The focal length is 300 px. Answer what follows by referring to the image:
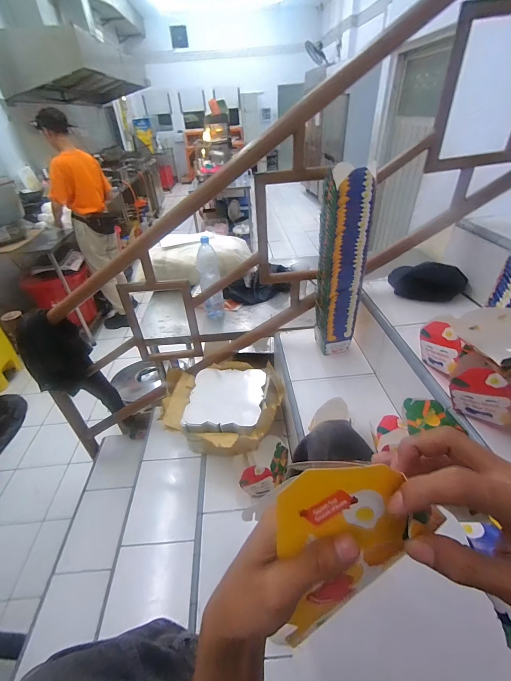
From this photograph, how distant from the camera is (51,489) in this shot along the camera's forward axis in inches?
62.82

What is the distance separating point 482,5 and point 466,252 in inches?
22.12

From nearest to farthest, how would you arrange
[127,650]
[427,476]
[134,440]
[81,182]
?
[427,476], [127,650], [134,440], [81,182]

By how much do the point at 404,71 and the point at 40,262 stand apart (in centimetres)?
260.9

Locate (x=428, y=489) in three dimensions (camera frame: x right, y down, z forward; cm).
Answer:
(9.9, 8.5, 17.4)

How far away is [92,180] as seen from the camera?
206.8 cm

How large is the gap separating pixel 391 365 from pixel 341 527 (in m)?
0.743

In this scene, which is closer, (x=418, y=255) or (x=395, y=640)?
(x=395, y=640)

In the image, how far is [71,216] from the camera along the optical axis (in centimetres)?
207.8

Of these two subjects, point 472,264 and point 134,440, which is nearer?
point 472,264

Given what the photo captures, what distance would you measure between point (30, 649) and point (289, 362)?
4.015 ft

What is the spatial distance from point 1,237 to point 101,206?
66.6cm

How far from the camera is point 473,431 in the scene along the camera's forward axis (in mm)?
592

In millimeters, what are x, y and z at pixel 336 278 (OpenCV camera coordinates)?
(229, -176, 854)

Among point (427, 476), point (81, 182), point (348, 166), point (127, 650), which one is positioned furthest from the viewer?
point (81, 182)

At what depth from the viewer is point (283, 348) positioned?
1.102 m

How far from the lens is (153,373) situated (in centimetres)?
159.0

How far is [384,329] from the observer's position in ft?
2.946

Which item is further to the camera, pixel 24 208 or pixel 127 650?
pixel 24 208

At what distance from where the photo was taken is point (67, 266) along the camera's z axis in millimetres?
2239

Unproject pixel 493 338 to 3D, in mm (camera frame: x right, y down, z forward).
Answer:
(460, -4, 590)

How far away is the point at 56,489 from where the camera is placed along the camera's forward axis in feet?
5.253

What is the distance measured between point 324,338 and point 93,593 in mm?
1269
